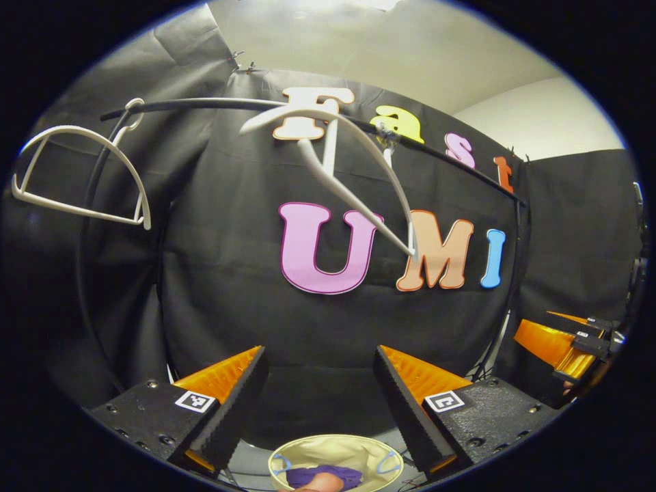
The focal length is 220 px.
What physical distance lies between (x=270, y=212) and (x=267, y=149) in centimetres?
23.2

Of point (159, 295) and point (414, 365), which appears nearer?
point (414, 365)

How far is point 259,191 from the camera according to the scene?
58.1cm

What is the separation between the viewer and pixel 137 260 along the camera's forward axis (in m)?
0.374

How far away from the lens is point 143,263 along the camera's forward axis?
0.402 meters

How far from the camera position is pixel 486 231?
0.726 meters

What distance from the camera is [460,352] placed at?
0.713 meters

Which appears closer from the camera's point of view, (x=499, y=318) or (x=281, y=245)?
(x=281, y=245)

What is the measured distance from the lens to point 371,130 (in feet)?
0.845

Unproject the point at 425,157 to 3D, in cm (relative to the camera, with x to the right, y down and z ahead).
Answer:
(36.8, -37.9, 70.3)

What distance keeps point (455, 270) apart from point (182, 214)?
89.0 centimetres

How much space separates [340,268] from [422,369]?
0.513 meters

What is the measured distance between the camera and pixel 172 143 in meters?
0.393

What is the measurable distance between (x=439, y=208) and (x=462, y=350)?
0.697 meters

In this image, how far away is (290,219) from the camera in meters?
0.593

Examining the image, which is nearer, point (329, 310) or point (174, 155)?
point (174, 155)

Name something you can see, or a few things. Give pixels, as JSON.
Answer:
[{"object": "purple clothes", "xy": [305, 475]}]

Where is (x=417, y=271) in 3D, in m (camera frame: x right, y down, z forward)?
(0.281, 0.090, 0.642)
